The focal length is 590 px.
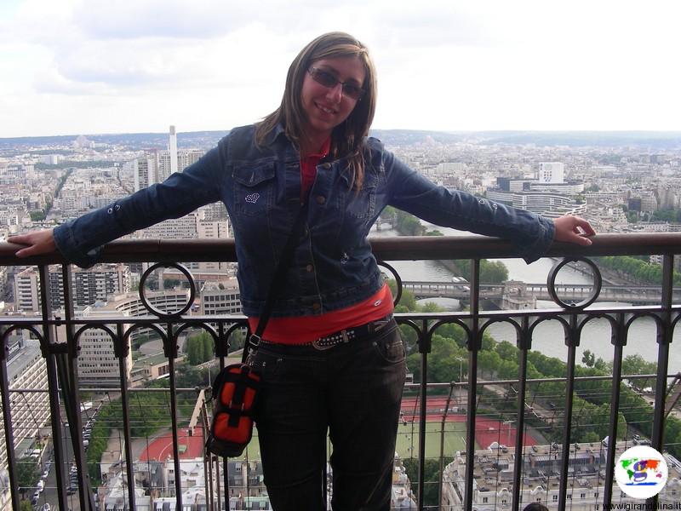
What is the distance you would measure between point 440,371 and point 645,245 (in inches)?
35.8

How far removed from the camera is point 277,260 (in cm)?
141

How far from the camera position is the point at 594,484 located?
2.88m

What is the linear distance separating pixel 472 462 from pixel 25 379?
162 centimetres

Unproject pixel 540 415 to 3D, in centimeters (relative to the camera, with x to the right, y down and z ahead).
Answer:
(87, 69, 256)

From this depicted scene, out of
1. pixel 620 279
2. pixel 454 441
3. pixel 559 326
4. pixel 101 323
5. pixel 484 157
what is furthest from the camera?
pixel 484 157

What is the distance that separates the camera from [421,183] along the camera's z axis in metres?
1.64

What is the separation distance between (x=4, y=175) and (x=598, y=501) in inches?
319

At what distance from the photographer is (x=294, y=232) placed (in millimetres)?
1383

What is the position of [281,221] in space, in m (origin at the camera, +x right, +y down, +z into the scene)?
(-0.14, -0.08, 1.39)

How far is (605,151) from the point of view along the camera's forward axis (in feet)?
39.3

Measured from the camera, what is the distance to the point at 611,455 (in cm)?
208

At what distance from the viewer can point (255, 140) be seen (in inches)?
57.2

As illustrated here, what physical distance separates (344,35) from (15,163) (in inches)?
332

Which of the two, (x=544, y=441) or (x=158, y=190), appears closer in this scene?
(x=158, y=190)

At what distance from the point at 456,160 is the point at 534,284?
712 centimetres

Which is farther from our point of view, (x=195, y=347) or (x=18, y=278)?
(x=18, y=278)

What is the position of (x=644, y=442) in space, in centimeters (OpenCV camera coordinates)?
(124, 76, 240)

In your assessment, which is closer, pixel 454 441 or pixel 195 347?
pixel 195 347

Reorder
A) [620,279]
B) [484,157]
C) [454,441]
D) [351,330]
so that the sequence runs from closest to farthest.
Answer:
[351,330] → [620,279] → [454,441] → [484,157]

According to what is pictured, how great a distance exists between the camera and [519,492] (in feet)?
6.92

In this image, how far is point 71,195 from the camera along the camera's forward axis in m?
6.59

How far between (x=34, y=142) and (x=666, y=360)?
31.6 feet
